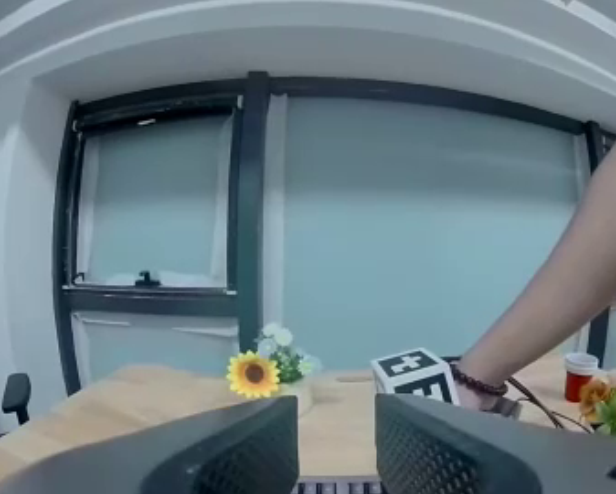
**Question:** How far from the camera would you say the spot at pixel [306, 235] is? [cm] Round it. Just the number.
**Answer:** 105

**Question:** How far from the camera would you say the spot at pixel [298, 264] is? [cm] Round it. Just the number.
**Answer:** 105

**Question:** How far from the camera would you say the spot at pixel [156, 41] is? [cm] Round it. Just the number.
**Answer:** 76

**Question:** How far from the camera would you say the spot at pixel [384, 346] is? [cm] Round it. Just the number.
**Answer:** 102

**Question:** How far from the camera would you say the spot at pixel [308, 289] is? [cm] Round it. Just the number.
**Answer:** 105

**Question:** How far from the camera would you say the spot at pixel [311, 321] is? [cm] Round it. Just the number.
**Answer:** 104

